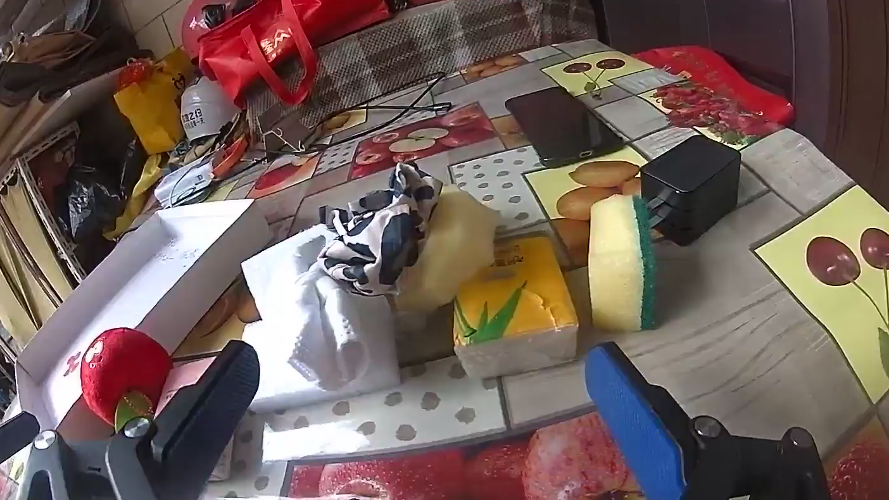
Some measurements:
the phone near 558,125 distance to camera: 339 mm
estimated 3D distance, the yellow tissue pack near 516,319 to the black charger block near 692,185: 121 mm
the yellow tissue pack near 516,319 depth estimate: 154 mm
camera depth of the yellow-green sponge near 622,262: 144 mm
